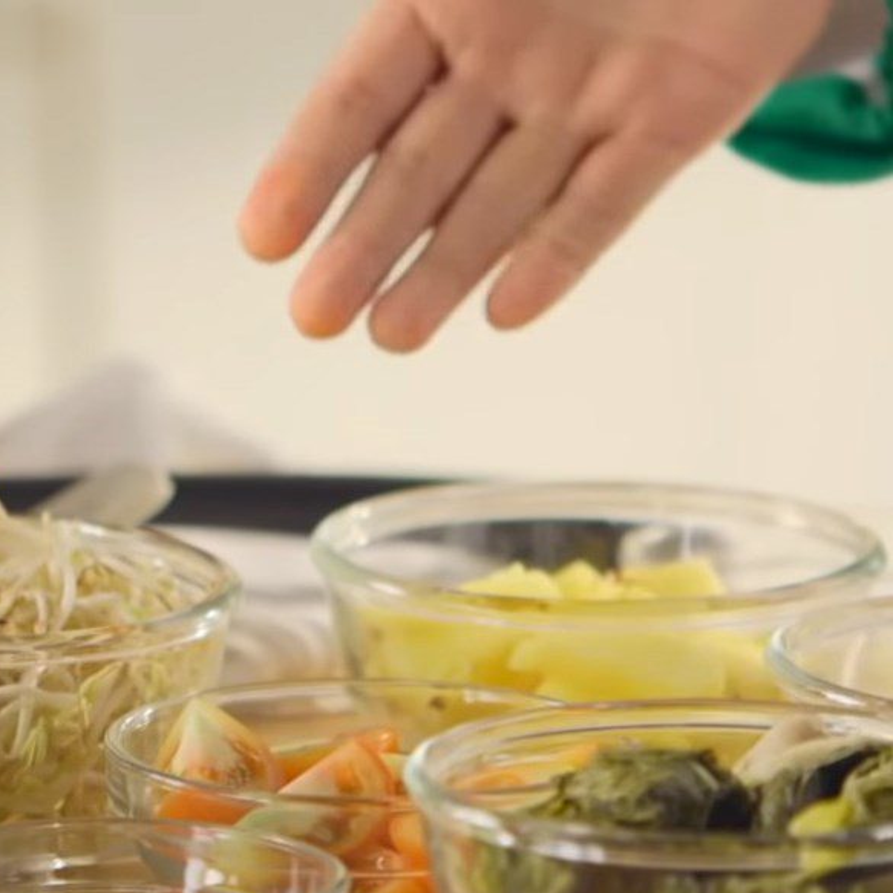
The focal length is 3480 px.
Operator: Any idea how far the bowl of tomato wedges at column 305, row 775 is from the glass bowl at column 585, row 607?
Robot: 124 millimeters
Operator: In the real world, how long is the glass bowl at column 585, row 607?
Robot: 154 millimeters
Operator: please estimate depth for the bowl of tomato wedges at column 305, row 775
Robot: 816 millimeters
